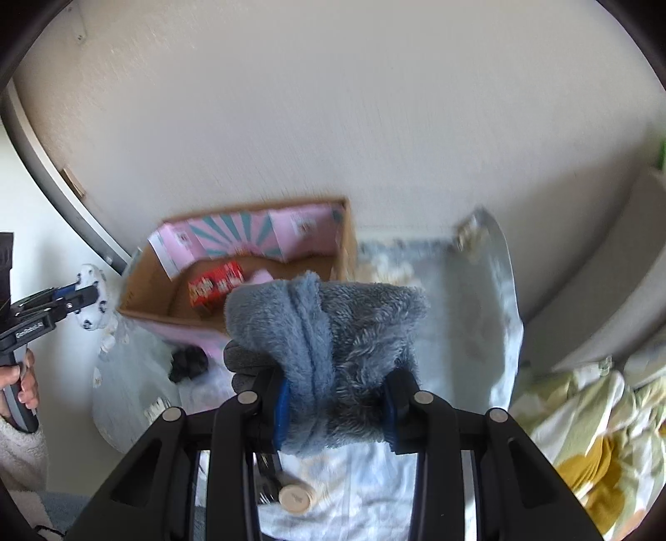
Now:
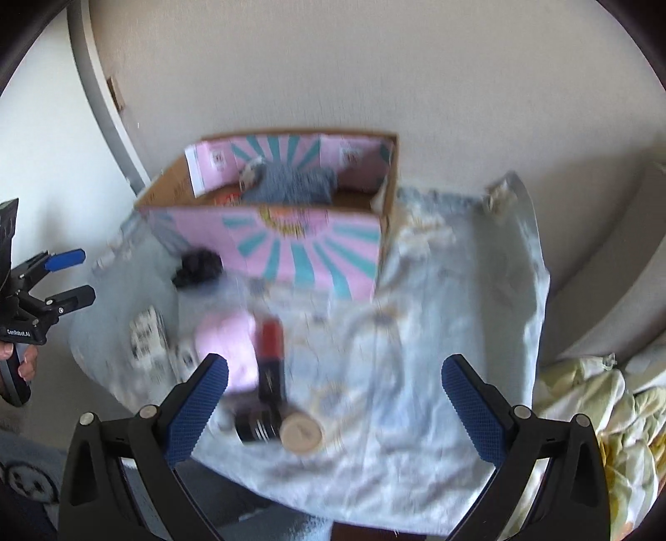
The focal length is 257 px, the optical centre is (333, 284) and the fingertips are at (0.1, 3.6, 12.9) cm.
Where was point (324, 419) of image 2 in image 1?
[314, 482]
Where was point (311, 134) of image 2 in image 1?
[260, 210]
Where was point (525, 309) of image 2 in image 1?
[495, 367]
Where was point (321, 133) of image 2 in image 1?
[270, 209]
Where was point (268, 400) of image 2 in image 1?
[266, 473]
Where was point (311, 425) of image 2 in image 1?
[302, 493]
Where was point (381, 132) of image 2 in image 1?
[330, 197]
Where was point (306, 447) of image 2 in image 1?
[300, 508]
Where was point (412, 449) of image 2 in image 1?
[389, 500]
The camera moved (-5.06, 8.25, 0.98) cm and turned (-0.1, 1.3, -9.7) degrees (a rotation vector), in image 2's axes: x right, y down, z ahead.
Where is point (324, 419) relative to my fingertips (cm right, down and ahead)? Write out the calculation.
Match in image 1: (314, 482)
Lens distortion: too large to triangulate
Estimated depth ≈ 19.4 cm
Right of the camera ≈ -0.7 cm
Down from the camera ≈ 11.4 cm
Offset = (right, down, depth) - fingertips = (-0.7, 11.4, 19.4) - (0.1, 3.6, 12.9) = (-0.8, 7.8, 6.5) cm
If I closed now, would that point be between the fingertips? no
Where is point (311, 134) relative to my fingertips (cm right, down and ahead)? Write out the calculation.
Match in image 1: (260, 210)
Lens distortion: too large to triangulate
Estimated depth ≈ 27.6 cm
Right of the camera ≈ -2.6 cm
Down from the camera ≈ -18.5 cm
Offset = (right, down, depth) - fingertips = (-2.6, -18.5, 27.6) - (0.1, 3.6, 12.9) = (-2.7, -22.1, 14.7) cm
If I closed now, would that point be between the fingertips? no
